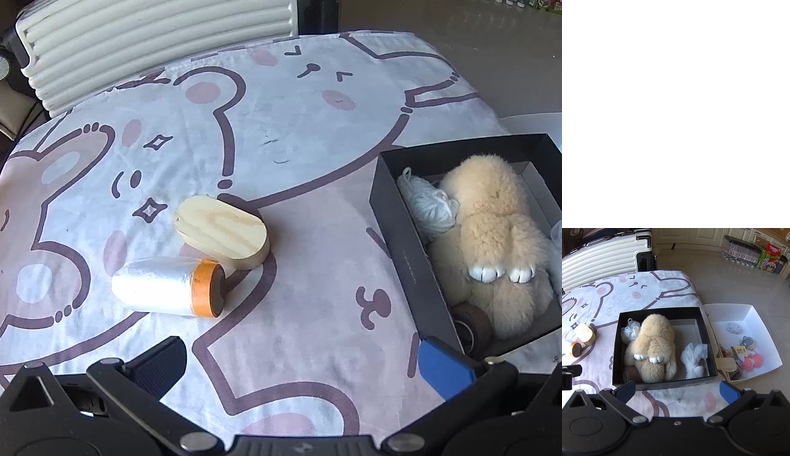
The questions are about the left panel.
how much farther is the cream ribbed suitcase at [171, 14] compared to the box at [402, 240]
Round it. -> approx. 15 centimeters
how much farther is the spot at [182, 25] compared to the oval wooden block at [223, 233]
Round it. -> approx. 13 centimeters
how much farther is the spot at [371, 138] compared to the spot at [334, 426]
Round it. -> approx. 14 centimeters
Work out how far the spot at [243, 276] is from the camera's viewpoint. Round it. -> approx. 30 centimeters
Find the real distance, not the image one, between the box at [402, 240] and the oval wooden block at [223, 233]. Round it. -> approx. 15 centimeters
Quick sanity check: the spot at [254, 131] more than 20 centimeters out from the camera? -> yes
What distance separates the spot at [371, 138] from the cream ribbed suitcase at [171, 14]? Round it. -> approx. 33 centimeters
